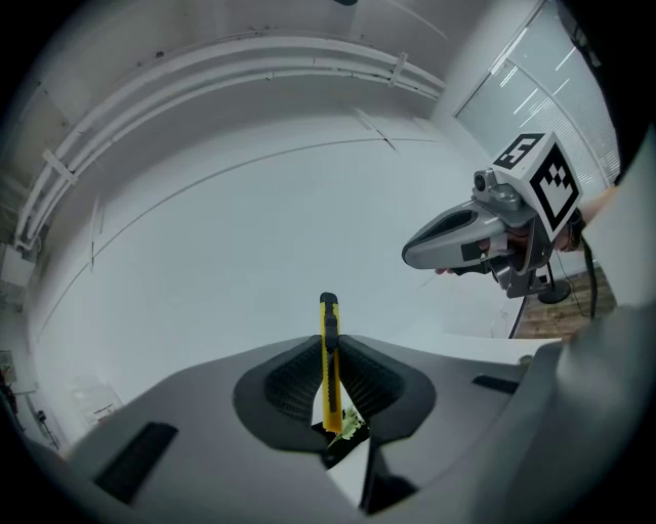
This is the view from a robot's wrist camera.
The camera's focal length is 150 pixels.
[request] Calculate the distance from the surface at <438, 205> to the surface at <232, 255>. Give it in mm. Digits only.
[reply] 1350
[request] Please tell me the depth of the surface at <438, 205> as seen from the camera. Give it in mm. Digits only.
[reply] 979
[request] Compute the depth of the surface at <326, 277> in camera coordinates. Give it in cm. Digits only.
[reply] 68.6
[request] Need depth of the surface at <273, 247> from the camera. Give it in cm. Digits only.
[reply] 66.3
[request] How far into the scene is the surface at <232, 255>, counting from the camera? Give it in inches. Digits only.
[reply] 24.2
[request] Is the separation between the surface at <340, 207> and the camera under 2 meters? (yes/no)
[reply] yes
